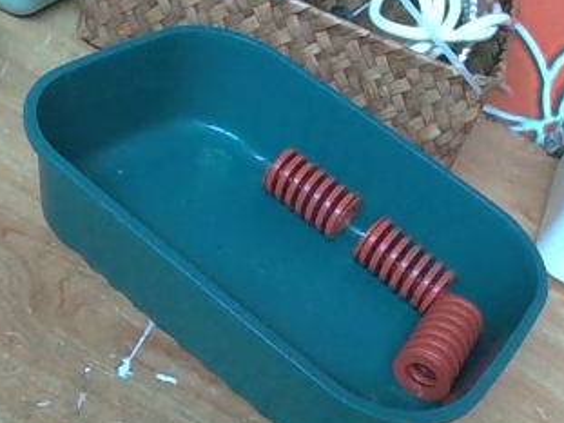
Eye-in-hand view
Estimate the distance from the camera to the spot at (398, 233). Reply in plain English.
That's 381 millimeters.
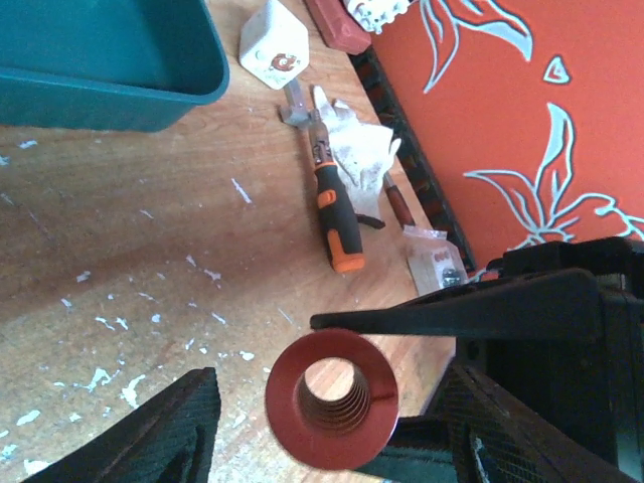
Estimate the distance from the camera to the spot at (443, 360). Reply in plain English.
That's 529 millimeters.
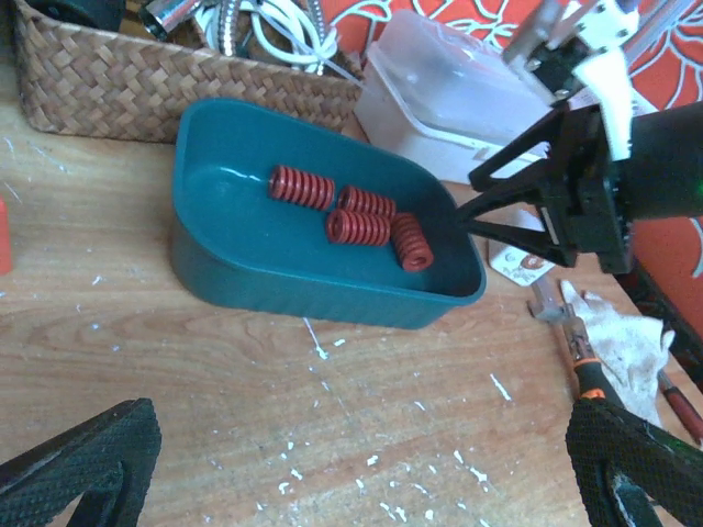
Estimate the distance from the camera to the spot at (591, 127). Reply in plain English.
That's 223 millimeters.
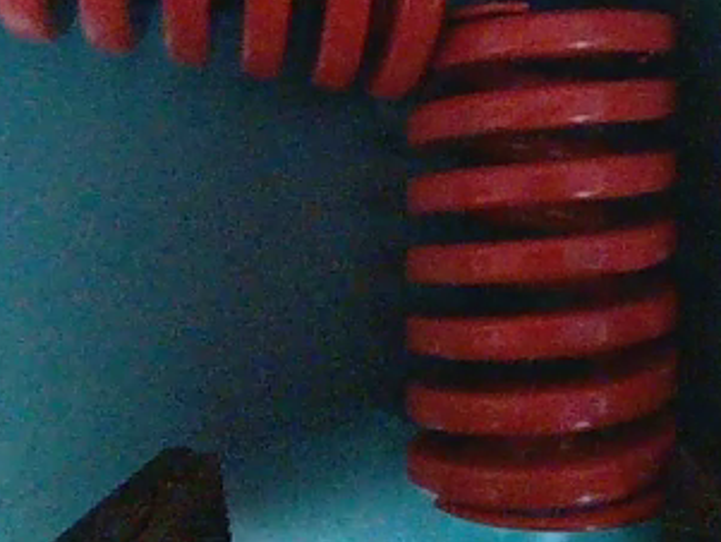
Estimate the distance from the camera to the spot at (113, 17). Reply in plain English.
That's 83 millimeters.
